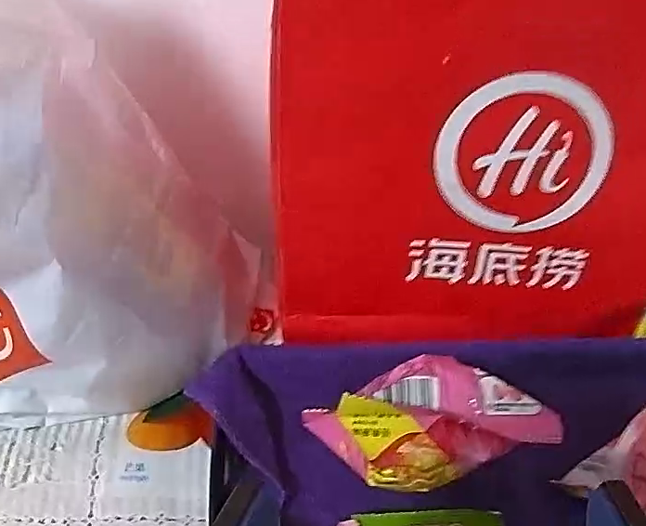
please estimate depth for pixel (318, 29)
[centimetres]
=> Relative to the camera, pixel (318, 29) sits at a depth of 20.7 cm.
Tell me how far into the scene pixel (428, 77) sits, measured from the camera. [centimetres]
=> In camera coordinates, pixel (428, 77) has a depth of 22.2 cm.
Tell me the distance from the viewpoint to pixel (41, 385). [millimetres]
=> Pixel (41, 385) has a depth from the camera of 266 mm.
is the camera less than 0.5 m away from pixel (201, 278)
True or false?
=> True
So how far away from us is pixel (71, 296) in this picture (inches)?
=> Along the camera's viewing axis, pixel (71, 296) is 9.0 in out.
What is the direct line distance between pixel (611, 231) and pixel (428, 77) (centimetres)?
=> The Euclidean distance from pixel (611, 231) to pixel (428, 77) measures 13.1 cm.
